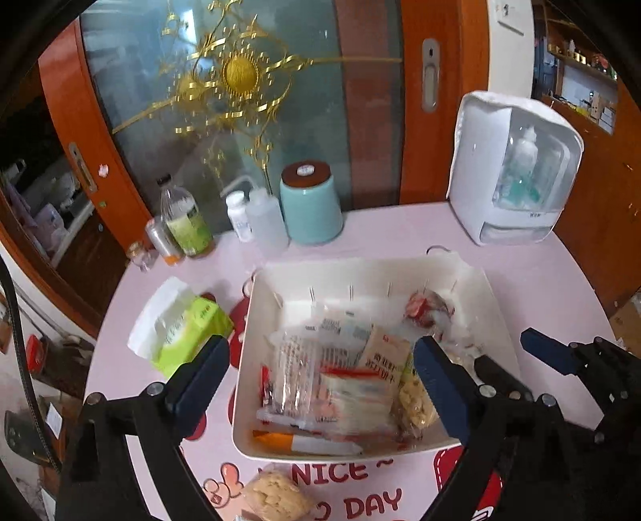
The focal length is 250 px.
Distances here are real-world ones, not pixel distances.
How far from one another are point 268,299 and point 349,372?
162mm

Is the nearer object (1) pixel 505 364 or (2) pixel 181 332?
(1) pixel 505 364

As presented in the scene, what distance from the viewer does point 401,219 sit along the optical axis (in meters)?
0.503

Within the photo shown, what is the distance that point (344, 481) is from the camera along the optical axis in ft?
0.713

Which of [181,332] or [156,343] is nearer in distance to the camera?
[156,343]

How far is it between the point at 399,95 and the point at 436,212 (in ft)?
0.892

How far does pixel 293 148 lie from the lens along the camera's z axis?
1.483ft

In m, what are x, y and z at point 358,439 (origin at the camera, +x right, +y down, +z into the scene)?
(0.044, 0.185, 0.225)

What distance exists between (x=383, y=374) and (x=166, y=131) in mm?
570

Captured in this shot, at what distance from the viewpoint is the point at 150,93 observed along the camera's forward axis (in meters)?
0.297

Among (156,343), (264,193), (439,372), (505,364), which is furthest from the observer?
(264,193)

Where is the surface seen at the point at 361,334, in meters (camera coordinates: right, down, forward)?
(0.057, 0.083, 0.315)

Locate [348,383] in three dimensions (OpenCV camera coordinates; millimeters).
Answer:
(32, 119, 244)

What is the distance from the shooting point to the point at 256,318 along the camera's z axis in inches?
11.98

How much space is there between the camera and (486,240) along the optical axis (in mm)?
412

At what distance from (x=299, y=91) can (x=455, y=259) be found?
0.391 metres

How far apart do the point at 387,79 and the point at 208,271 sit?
1.717 ft

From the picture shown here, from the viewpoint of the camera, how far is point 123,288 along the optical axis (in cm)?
47.1

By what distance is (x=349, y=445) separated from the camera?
0.211m

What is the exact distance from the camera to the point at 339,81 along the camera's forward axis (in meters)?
0.356

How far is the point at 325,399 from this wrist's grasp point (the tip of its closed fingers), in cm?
14.3

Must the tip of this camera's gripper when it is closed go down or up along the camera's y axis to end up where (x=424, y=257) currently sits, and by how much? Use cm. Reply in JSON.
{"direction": "up", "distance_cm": 5.5}

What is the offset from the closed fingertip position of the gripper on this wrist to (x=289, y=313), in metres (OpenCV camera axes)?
(-0.046, 0.031, 0.252)

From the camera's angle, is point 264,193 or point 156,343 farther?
point 264,193

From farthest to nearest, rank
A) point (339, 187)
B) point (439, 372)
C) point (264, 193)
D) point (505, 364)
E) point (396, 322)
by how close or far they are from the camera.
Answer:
point (339, 187) > point (264, 193) > point (396, 322) > point (505, 364) > point (439, 372)

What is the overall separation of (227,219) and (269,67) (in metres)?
0.360

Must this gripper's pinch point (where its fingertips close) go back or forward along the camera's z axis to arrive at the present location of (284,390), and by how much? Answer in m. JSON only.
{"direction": "forward", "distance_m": 0.106}
